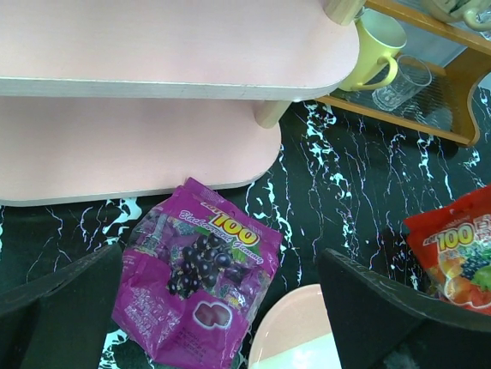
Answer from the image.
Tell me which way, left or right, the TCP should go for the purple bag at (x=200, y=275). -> Left.
